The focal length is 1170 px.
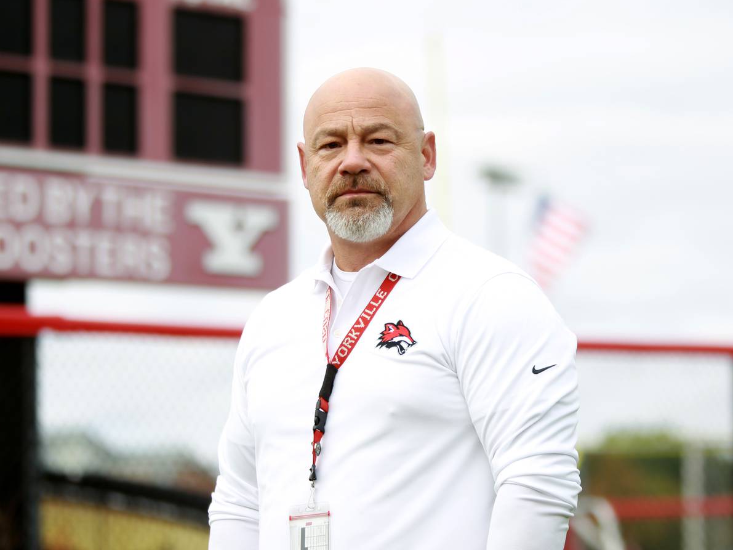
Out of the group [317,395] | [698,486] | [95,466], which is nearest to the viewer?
[317,395]

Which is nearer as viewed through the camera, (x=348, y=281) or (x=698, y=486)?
(x=348, y=281)

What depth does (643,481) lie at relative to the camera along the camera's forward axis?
42.8 ft

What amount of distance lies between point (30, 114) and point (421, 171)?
569 centimetres

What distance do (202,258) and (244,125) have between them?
0.98 meters

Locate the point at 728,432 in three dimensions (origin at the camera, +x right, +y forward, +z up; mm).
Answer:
(1411, 4558, -611)

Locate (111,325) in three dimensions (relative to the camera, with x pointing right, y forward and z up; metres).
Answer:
(-0.83, 3.79, -0.16)

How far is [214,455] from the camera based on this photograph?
4081mm

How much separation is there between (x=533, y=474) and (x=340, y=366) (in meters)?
0.37

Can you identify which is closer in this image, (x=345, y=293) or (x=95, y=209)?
(x=345, y=293)

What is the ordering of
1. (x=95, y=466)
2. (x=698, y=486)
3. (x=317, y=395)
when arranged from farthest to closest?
1. (x=698, y=486)
2. (x=95, y=466)
3. (x=317, y=395)

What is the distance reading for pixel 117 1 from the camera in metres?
7.55

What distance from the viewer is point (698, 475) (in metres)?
6.24

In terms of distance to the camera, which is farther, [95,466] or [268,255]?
[268,255]

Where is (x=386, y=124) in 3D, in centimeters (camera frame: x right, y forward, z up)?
(3, 194, 25)

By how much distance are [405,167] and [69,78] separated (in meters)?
5.78

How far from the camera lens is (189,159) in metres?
7.67

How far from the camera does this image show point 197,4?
7.83 metres

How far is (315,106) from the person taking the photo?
2007 mm

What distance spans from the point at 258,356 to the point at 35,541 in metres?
2.07

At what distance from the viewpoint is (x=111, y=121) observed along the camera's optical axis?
294 inches

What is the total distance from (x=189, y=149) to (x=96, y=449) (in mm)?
3986

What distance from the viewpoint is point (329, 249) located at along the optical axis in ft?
7.03
